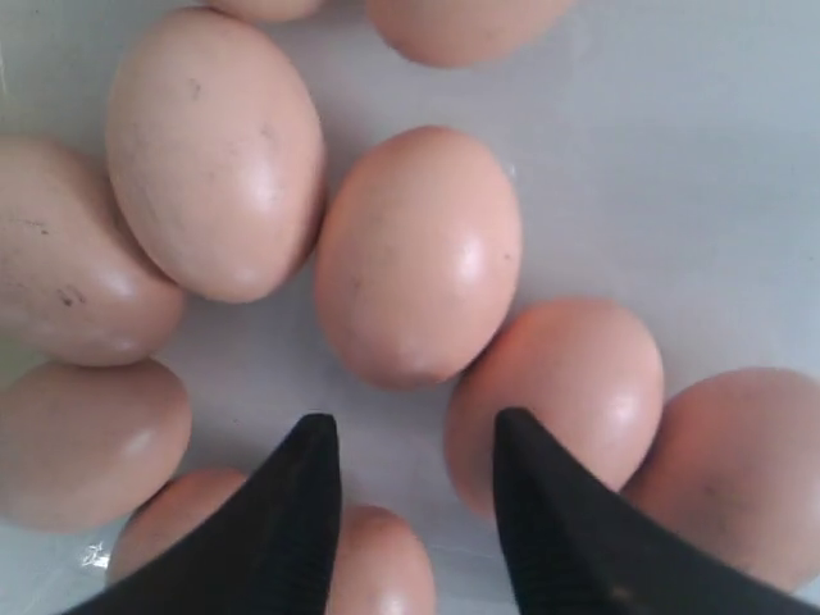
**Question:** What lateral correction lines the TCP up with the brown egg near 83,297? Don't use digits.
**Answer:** Left by sixty-eight millimetres.

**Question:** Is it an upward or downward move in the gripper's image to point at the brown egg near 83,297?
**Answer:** Up.

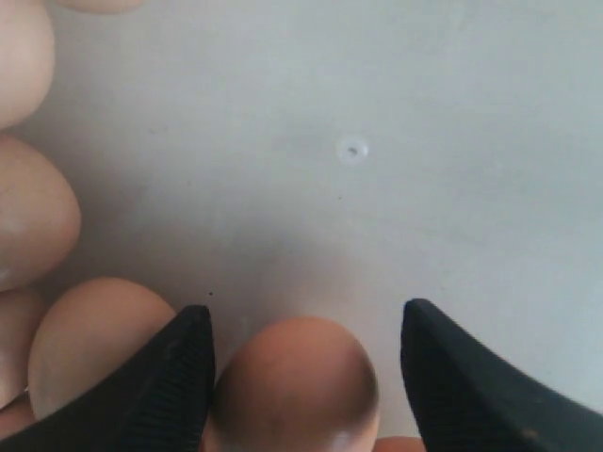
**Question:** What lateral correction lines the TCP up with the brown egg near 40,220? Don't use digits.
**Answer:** Left by sixty-two millimetres.

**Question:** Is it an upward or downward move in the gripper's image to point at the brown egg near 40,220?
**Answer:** Up.

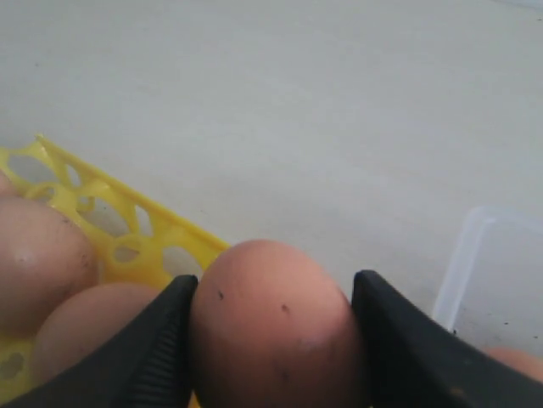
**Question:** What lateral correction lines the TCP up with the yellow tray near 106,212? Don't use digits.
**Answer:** Left by eighty-one millimetres.

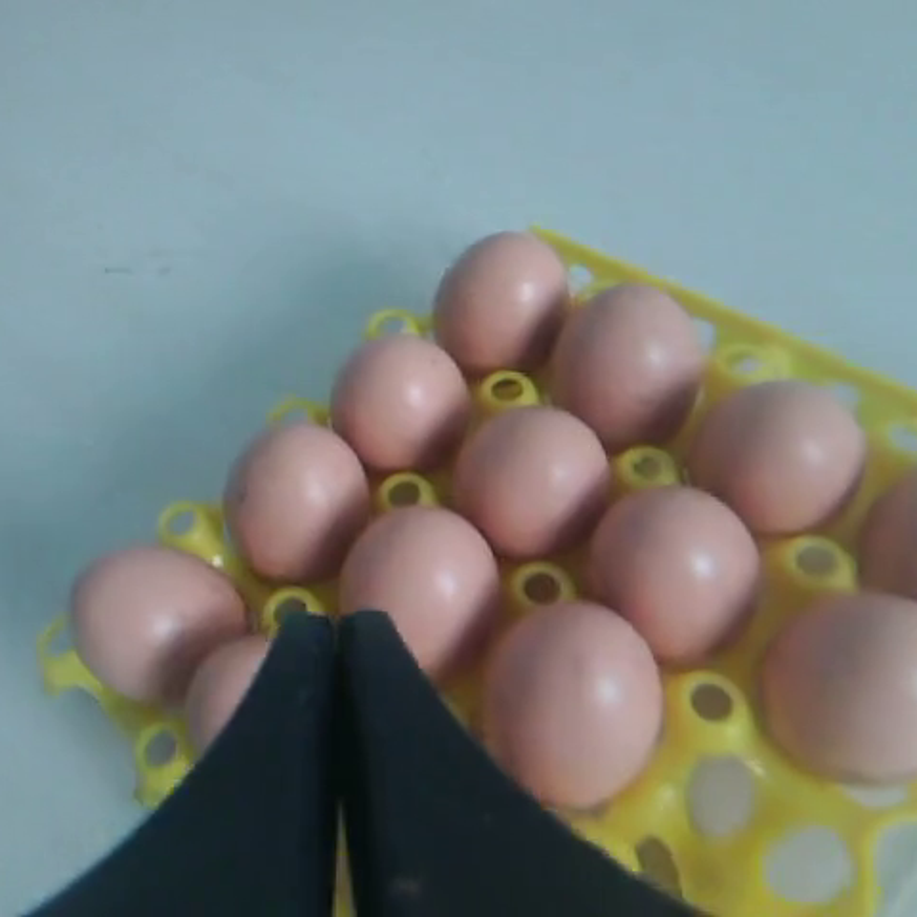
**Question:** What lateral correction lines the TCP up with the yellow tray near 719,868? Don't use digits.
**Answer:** Right by eighty-five millimetres.

